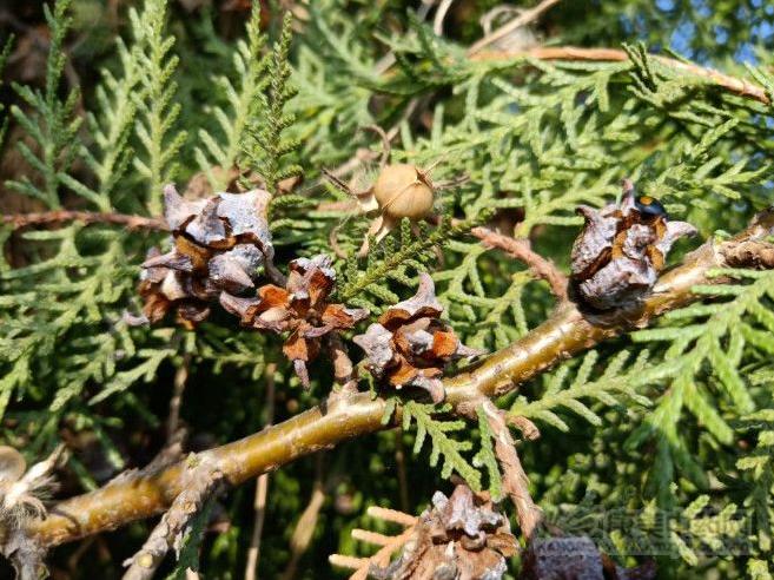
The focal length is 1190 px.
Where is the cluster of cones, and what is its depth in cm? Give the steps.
Position in the image: (290, 301)
Edge pixels: (153, 249), (474, 355)
Span in pixels = sqrt((474 - 153)^2 + (355 - 249)^2) = 338 px
Real span ≈ 5.4 cm
Depth = focal length * real span / span in pixels = 1190 * 5.4 / 338 = 19.0 cm
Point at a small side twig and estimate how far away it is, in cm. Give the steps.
Position in the image: (513, 472)
Edge pixels: (488, 399), (531, 536)
Span in pixels = sqrt((531 - 488)^2 + (536 - 399)^2) = 144 px
Real span ≈ 2.3 cm
Depth = focal length * real span / span in pixels = 1190 * 2.3 / 144 = 19.0 cm
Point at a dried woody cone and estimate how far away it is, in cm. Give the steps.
Position in the image: (297, 310)
Edge pixels: (223, 307), (366, 310)
Span in pixels = sqrt((366 - 223)^2 + (310 - 307)^2) = 143 px
Real span ≈ 2.3 cm
Depth = focal length * real span / span in pixels = 1190 * 2.3 / 143 = 19.1 cm
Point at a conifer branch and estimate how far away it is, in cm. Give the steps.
Position in the image: (622, 58)
Edge pixels: (471, 55), (763, 89)
Span in pixels = sqrt((763 - 471)^2 + (89 - 55)^2) = 294 px
Real span ≈ 5.8 cm
Depth = focal length * real span / span in pixels = 1190 * 5.8 / 294 = 23.5 cm
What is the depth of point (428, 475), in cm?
25.4
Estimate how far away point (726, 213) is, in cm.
25.2
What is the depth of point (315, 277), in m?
0.185
